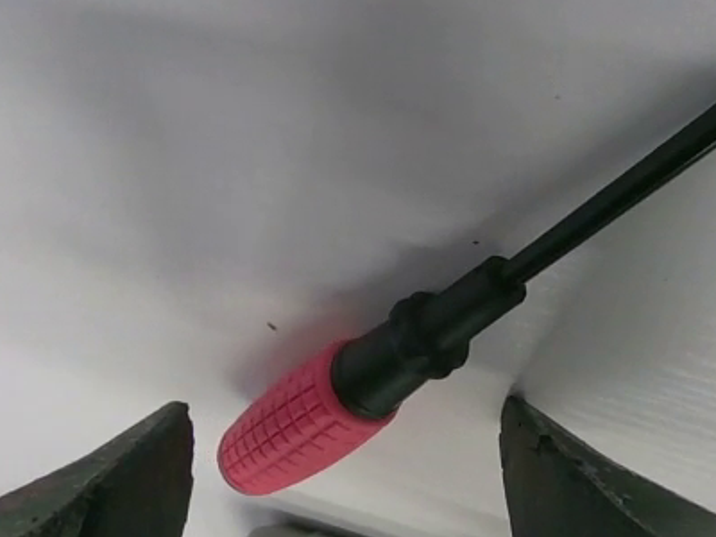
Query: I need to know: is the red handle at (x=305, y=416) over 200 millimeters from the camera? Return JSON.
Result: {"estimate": false}
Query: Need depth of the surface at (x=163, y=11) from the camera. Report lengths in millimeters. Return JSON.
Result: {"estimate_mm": 106}
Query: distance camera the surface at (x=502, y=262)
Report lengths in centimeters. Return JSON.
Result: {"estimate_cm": 11.5}
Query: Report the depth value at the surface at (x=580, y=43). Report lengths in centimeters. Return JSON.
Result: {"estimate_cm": 8.7}
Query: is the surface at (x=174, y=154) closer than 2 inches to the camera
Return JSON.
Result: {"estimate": false}
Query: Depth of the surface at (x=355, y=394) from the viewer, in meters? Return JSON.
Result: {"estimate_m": 0.134}
